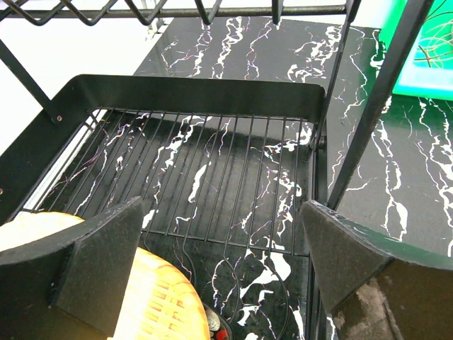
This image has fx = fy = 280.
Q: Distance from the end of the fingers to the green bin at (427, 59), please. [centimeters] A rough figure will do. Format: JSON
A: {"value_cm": 40}
